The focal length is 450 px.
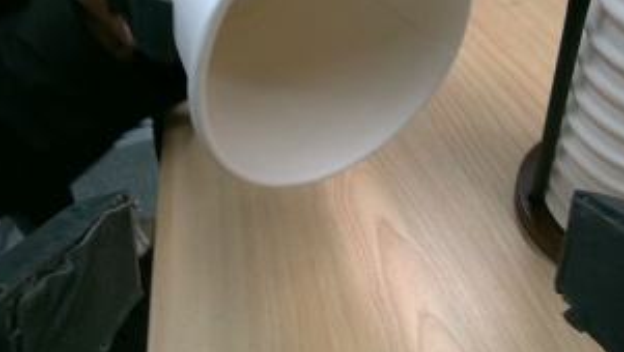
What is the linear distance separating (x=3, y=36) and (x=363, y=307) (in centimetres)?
23.9

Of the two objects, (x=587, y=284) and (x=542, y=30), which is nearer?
(x=587, y=284)

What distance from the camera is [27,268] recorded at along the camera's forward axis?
0.06m

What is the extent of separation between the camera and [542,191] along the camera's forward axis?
0.21m

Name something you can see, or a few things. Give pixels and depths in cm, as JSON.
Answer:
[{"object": "open cup", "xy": [314, 44], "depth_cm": 17.0}]

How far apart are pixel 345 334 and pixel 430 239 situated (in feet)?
0.22

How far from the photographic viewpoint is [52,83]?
0.795 ft

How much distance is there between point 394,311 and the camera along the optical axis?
20.6cm

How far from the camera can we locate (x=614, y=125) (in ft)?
0.52

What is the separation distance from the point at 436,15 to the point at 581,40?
64 millimetres

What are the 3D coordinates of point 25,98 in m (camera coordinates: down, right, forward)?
(-0.043, -0.160, 0.248)

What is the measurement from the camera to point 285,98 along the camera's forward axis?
0.534 ft

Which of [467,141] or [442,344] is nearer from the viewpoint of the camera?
[442,344]

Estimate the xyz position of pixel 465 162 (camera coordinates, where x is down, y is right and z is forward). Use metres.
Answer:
(-0.008, 0.089, 0.263)

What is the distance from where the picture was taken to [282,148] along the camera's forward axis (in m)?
0.15

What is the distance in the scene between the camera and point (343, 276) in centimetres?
22.4

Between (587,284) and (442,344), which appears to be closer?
(587,284)

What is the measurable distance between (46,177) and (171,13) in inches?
8.45
